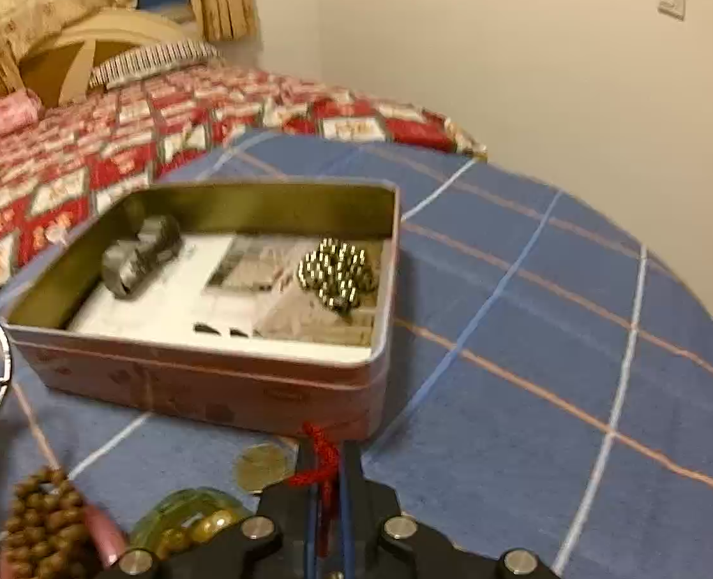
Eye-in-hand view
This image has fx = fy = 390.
> which is nearer, the point at (134, 205) or the point at (85, 182)
the point at (134, 205)
> When you look at this picture and think about how far things are from the camera, which would you say is nearer, the point at (308, 417) or the point at (536, 558)?
the point at (536, 558)
> Of the point at (340, 71) and the point at (137, 505), which one is farther from the camera?
the point at (340, 71)
> What's the distance to the point at (519, 217) from the camera position?
30.2 centimeters
> Can you measure the point at (308, 417) to the point at (340, 71)?
235.2 centimeters
> Judging from the image, how far is the point at (519, 217) from the point at (134, 205)?
30.3 centimeters
